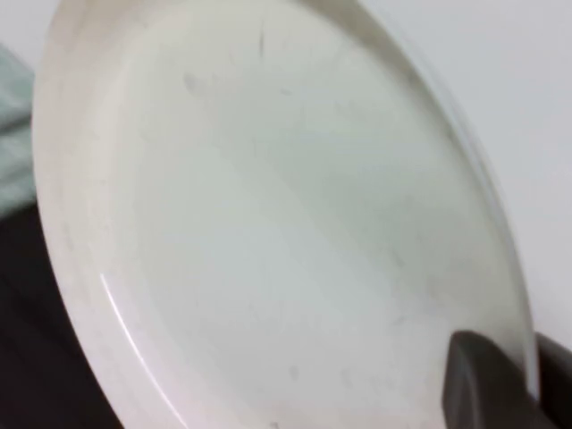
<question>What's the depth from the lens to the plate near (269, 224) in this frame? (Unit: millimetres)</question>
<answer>153 millimeters</answer>
